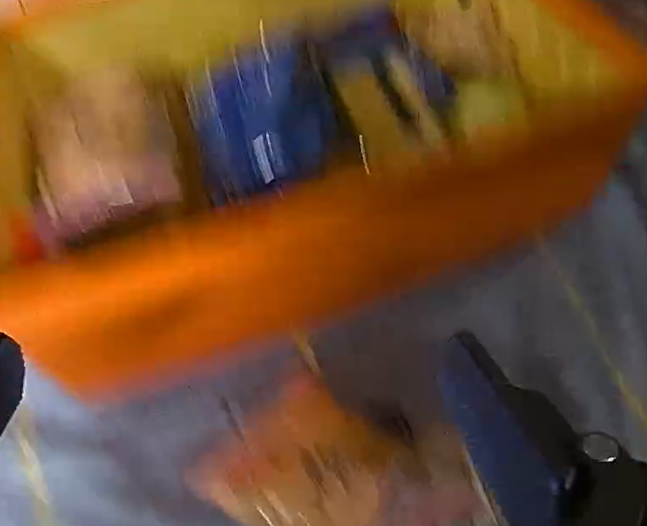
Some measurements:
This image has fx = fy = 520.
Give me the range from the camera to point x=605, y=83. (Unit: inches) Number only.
10.3
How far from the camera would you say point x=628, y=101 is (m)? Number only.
0.230
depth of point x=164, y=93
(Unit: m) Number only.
0.300
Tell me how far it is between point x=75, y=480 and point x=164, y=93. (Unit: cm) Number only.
23.2
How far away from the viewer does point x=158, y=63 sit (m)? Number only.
0.335
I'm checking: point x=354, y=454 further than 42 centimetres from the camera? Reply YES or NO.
NO
